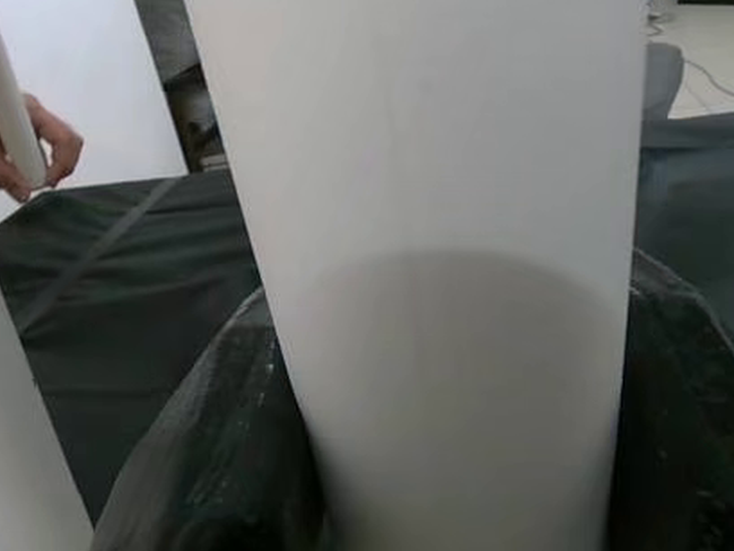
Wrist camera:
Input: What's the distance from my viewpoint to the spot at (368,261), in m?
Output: 0.056 m
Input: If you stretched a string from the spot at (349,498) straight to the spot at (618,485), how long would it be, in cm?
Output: 2.6 cm
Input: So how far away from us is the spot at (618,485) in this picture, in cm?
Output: 7.3 cm
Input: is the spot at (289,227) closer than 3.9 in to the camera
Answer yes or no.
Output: Yes
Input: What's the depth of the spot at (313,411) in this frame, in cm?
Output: 6.6 cm
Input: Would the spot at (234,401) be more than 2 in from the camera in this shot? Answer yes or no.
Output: Yes
